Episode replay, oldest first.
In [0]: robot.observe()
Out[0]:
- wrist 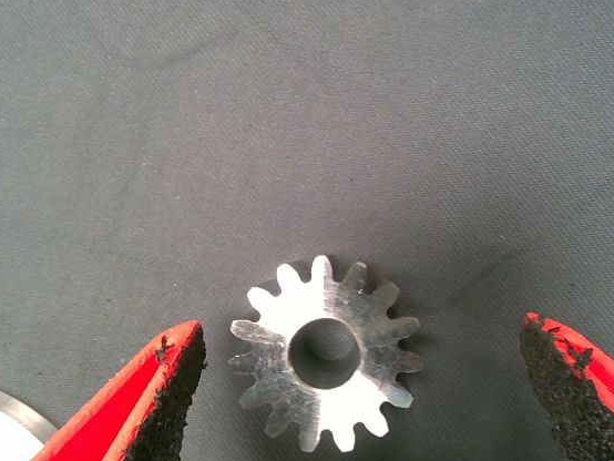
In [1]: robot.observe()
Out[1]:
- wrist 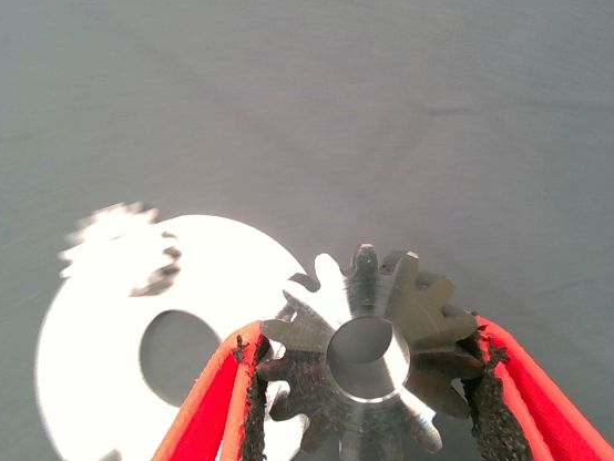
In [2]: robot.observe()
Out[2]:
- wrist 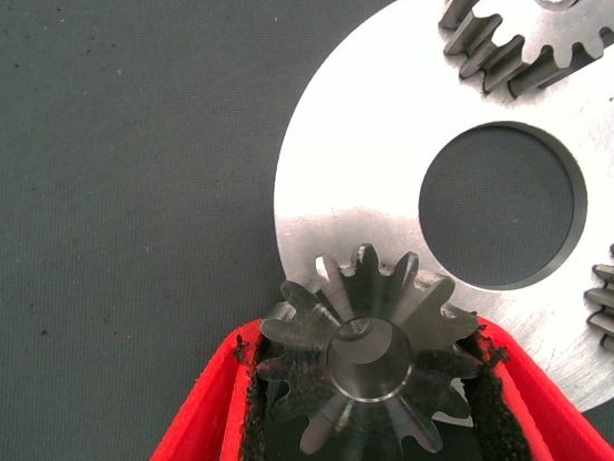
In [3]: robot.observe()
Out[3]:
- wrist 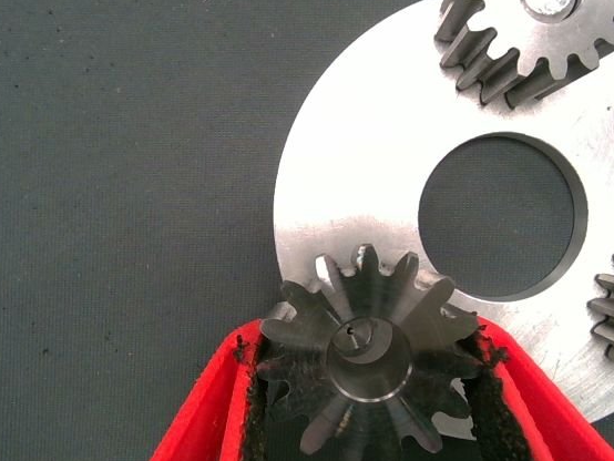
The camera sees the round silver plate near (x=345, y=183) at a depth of 12.4 centimetres.
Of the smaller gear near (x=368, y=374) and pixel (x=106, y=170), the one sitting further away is pixel (x=106, y=170).
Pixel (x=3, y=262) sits 14.1 centimetres from the camera.
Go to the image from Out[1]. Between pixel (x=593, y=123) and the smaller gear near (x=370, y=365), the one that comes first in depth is the smaller gear near (x=370, y=365).
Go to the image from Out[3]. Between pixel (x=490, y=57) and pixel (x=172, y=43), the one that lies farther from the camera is pixel (x=172, y=43).
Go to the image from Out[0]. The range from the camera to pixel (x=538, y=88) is 10.9 centimetres.
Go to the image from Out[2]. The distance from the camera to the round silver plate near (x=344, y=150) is 12.3 centimetres.
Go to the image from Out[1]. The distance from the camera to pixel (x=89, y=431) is 20.5 centimetres.
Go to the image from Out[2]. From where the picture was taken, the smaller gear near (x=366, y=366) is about 8.4 centimetres away.
